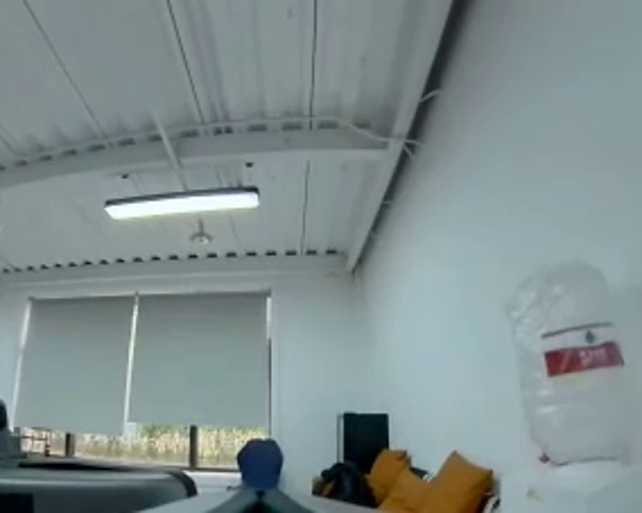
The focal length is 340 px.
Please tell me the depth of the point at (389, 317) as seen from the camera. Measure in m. 3.0
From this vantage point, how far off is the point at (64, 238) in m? 3.2
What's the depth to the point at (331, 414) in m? 3.4
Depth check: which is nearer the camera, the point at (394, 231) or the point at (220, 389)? point at (394, 231)
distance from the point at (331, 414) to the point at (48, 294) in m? 4.0
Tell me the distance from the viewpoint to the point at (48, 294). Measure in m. 3.7
